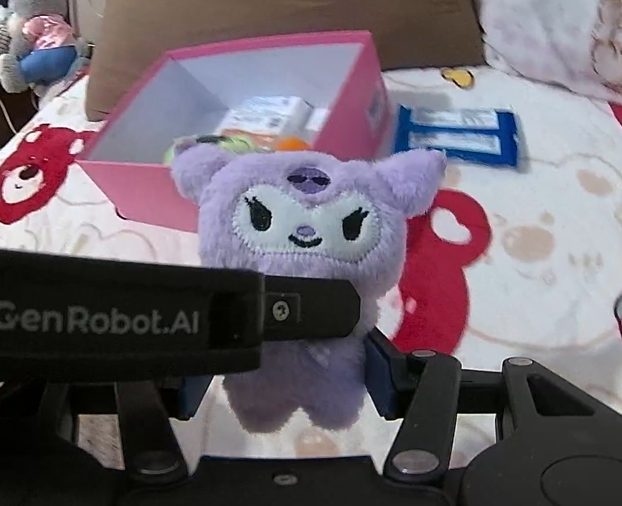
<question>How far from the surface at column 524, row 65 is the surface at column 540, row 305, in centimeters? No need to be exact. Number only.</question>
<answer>28</answer>
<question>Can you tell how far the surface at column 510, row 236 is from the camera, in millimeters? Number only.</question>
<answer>348</answer>
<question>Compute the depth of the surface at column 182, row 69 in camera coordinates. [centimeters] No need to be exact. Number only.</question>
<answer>52</answer>
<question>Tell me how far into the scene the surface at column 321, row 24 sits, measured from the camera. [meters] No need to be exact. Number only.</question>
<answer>0.48</answer>
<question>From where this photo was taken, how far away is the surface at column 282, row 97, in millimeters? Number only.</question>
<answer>511</answer>
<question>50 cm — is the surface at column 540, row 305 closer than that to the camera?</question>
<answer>yes</answer>
